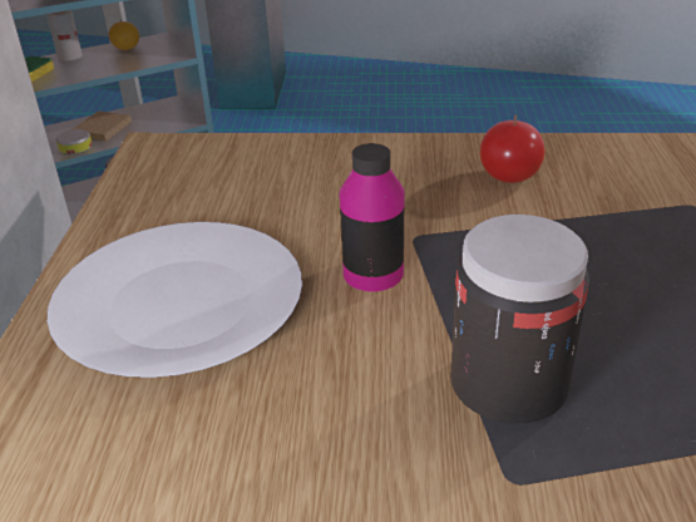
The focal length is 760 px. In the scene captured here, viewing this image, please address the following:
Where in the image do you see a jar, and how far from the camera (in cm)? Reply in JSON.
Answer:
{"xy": [517, 318], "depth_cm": 45.4}

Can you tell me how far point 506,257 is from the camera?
0.464 metres

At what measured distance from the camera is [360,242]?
61.1 cm

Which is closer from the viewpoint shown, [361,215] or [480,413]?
[480,413]

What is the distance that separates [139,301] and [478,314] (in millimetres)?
297

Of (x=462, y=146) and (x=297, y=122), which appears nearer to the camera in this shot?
(x=462, y=146)

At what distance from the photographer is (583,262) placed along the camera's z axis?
1.502 ft

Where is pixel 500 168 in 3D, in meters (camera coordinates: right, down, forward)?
(0.151, -0.091, 0.744)

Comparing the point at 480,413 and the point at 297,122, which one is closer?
the point at 480,413

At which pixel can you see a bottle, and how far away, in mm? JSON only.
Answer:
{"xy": [371, 221], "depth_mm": 596}

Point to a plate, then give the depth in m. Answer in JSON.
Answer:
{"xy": [174, 299], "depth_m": 0.633}

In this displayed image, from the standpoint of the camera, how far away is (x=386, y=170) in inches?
23.16

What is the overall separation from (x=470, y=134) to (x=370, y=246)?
0.310 metres

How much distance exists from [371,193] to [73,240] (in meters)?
0.298

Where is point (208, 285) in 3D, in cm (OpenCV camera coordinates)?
(-11.5, 2.0, 64.6)

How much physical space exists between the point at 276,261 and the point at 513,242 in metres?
0.242

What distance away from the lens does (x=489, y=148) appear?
746 millimetres

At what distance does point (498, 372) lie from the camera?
48.4 cm

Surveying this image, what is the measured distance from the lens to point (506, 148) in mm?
735

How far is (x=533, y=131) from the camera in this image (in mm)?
745
